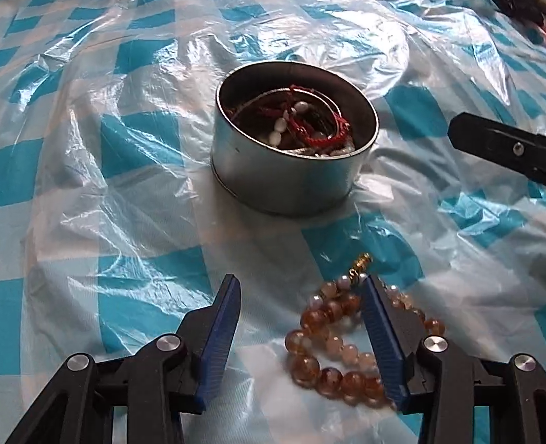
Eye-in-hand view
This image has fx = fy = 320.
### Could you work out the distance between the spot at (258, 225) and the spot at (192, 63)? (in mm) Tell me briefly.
About 160 mm, straight-line.

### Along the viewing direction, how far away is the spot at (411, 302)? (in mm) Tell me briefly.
The camera is 152 mm from the spot at (411, 302).

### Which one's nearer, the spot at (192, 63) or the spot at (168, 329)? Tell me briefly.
the spot at (168, 329)

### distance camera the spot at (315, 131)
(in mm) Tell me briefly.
It's about 194 mm away.

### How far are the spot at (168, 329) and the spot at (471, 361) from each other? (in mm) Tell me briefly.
roughly 115 mm

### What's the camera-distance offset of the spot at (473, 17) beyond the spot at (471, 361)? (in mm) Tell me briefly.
Just about 333 mm.

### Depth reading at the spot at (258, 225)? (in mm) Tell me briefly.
The depth is 174 mm.

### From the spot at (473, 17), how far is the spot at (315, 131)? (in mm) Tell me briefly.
Approximately 496 mm.

